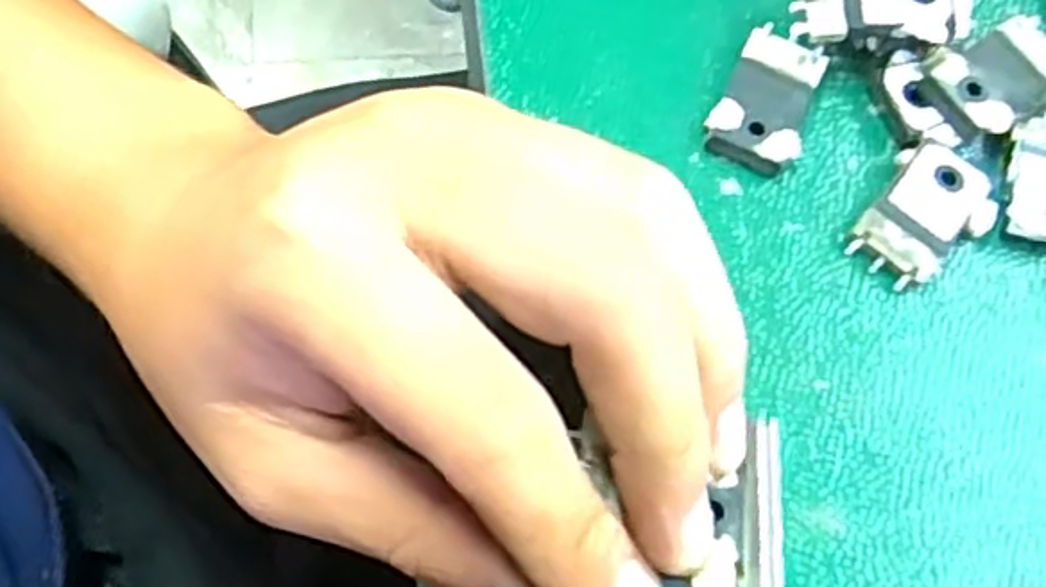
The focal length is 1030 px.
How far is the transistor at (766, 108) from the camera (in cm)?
21.1
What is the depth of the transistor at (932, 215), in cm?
20.3
